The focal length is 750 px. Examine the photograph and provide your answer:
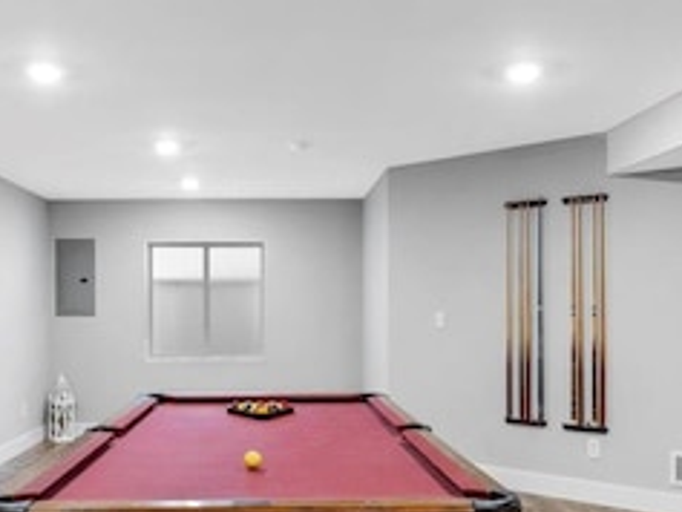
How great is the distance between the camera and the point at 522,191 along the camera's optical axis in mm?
5334

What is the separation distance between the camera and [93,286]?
7.29m

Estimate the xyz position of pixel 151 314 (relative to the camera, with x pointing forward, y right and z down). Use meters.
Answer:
(7.28, -1.91, 0.61)

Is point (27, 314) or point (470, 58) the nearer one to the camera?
point (470, 58)

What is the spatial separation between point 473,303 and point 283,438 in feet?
9.36

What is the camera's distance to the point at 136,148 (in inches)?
199

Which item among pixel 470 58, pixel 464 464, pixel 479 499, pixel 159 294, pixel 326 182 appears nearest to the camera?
pixel 479 499

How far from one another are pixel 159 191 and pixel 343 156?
2.21 m

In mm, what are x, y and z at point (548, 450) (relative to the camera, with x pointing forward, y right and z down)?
(5054, 1386, 1339)

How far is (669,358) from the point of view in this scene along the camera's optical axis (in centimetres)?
467

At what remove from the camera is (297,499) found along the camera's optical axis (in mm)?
1853

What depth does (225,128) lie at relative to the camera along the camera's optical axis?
458cm

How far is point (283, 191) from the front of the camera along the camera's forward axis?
7.01m

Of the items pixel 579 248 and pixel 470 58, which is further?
pixel 579 248

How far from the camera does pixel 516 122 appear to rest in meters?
4.61

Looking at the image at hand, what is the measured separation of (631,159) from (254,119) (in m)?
2.24

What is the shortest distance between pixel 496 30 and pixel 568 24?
10.7 inches

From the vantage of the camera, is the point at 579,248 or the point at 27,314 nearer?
the point at 579,248

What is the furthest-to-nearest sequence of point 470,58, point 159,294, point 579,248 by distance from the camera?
point 159,294 → point 579,248 → point 470,58

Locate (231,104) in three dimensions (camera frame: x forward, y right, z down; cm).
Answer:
(409, -61, -79)

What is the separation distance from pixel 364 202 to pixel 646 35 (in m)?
4.44

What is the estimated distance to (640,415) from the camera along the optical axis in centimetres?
472

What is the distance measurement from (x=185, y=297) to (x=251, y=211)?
1327mm
